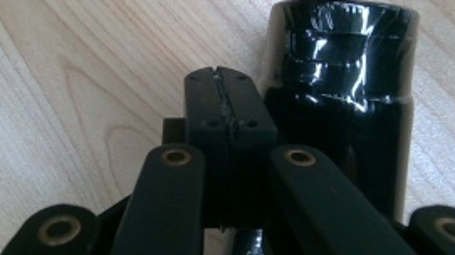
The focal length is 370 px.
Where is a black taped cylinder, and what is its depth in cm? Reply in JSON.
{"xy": [336, 72], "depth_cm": 8.4}
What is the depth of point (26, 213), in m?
0.135
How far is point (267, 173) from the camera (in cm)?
7.3
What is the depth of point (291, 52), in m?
0.079
